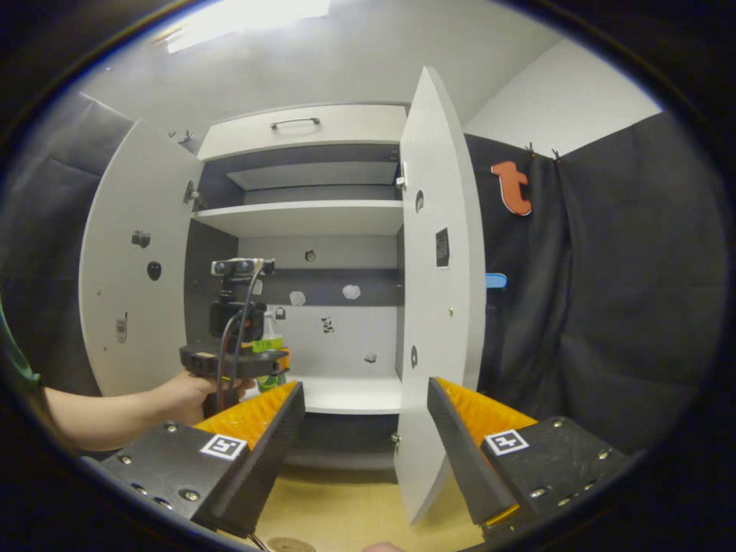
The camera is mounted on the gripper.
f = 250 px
Estimate depth: the cabinet near (300, 218). Use m. Return JSON.
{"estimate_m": 0.531}
Between pixel (512, 186) and pixel (455, 280), which is further from where the shot was taken? Return JSON.
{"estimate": "pixel (512, 186)"}
Pixel (318, 361) vs pixel (480, 198): is the first one farther from the camera? Return JSON.
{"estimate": false}
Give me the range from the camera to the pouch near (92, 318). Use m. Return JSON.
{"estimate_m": null}
